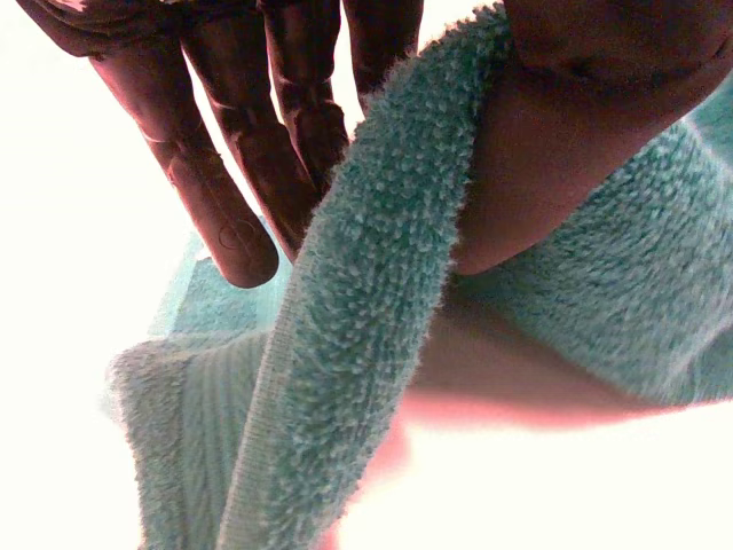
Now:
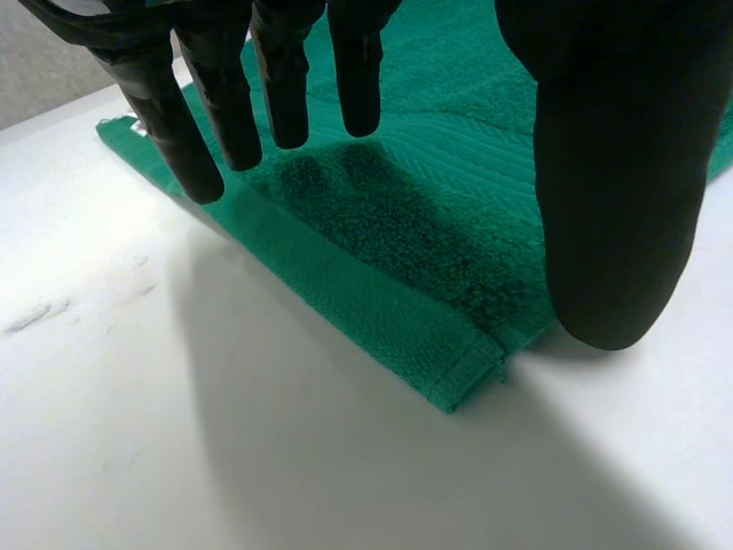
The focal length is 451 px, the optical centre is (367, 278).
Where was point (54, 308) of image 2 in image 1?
out of view
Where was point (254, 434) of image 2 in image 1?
out of view
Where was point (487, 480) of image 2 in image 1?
out of view
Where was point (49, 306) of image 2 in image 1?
out of view
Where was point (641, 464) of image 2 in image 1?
out of view
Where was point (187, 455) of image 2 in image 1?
out of view
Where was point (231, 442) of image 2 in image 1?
out of view
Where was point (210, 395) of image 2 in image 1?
out of view
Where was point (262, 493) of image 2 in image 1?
out of view
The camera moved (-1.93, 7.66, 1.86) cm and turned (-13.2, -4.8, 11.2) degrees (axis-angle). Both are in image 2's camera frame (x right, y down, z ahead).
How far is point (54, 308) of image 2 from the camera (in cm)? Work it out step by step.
In image 1: out of view, so can't triangulate
Estimated depth ≈ 17.3 cm
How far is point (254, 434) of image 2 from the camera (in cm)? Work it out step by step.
In image 1: out of view, so can't triangulate
Estimated depth ≈ 11.1 cm
